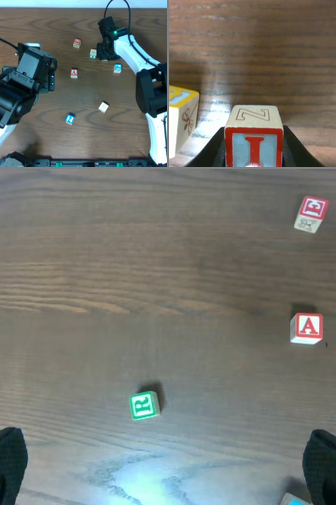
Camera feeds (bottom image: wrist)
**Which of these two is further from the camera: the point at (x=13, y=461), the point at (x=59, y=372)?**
The point at (x=59, y=372).

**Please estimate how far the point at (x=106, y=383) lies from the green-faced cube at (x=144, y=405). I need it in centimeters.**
7.4cm.

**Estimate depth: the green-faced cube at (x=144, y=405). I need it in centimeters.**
36.2cm.

